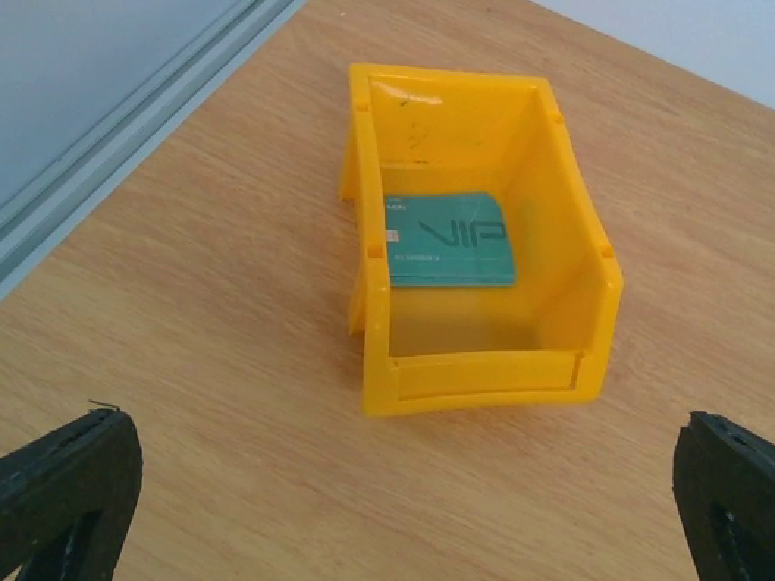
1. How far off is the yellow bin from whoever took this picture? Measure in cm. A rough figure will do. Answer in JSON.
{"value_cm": 35}
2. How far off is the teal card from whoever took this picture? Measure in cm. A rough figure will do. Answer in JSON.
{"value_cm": 35}
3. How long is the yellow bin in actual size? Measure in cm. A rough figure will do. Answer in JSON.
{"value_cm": 18}
